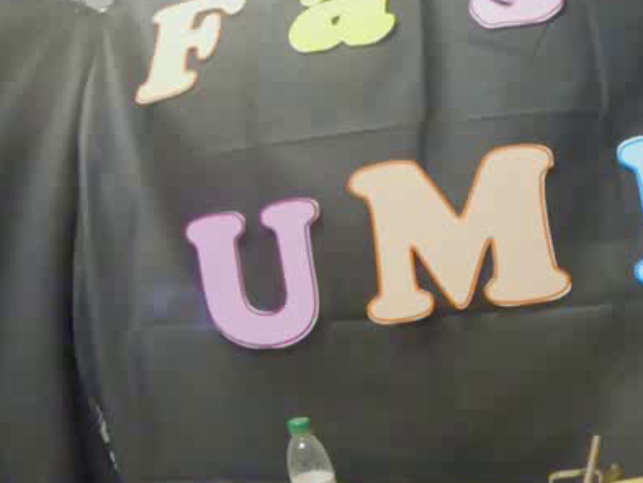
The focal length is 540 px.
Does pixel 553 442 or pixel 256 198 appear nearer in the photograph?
pixel 553 442

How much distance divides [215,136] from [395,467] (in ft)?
2.907

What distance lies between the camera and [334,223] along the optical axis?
1.059 m

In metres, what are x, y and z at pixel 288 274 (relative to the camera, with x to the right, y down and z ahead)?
(-0.067, 0.073, 1.081)

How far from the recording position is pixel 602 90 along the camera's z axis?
2.931 feet

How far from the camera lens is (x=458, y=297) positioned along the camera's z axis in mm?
955

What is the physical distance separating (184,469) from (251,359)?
34.9 centimetres

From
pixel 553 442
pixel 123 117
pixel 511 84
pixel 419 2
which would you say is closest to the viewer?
pixel 553 442

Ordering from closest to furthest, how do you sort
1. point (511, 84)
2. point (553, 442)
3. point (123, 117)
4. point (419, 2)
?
1. point (553, 442)
2. point (511, 84)
3. point (419, 2)
4. point (123, 117)

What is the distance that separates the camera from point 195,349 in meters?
1.135

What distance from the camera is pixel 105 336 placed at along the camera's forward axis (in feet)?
3.923

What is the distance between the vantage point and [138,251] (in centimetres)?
120.3

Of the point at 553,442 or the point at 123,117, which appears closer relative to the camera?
the point at 553,442

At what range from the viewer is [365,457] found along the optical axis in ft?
3.233

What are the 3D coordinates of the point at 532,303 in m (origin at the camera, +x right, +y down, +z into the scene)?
(0.378, 0.128, 0.909)

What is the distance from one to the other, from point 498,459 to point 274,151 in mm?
841

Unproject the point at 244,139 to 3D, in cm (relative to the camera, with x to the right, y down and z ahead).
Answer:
(-17.9, -25.1, 115.9)

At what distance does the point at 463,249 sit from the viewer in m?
0.961

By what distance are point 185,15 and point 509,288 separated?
1148 mm

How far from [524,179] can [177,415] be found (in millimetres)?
924

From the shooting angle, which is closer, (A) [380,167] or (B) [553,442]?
(B) [553,442]

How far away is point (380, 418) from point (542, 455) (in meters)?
0.325

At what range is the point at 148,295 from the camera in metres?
1.183
